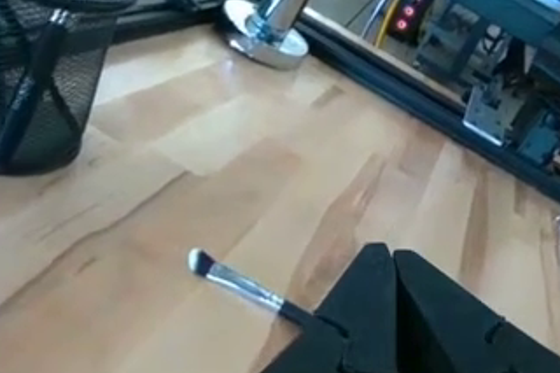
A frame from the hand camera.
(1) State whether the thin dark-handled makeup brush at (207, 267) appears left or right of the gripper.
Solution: Left.
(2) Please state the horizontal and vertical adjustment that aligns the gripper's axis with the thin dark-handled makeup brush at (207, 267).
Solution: Left 82 millimeters; down 88 millimeters.
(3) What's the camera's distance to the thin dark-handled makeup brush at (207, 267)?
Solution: 289 millimeters.
